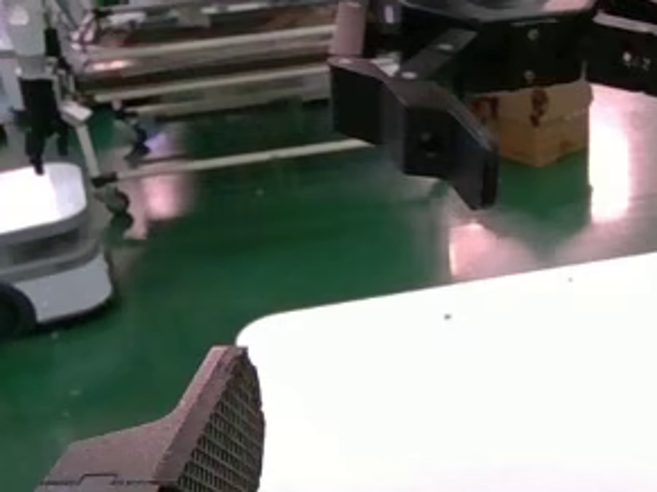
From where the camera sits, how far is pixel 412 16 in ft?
1.252

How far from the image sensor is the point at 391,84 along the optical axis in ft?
1.104

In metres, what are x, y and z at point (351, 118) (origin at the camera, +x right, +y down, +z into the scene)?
(0.010, -0.046, 0.370)

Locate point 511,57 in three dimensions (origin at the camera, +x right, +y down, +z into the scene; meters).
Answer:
(0.073, -0.074, 0.386)

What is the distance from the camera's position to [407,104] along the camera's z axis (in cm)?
32.3

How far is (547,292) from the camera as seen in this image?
1114 mm

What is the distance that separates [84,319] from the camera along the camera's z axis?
289.9 centimetres

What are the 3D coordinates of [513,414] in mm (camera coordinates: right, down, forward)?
(179, 162, 927)

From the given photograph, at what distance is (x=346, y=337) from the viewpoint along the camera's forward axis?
1.088 metres

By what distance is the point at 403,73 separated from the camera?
343mm

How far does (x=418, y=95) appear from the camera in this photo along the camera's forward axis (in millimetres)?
328

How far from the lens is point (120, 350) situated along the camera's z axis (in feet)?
8.890
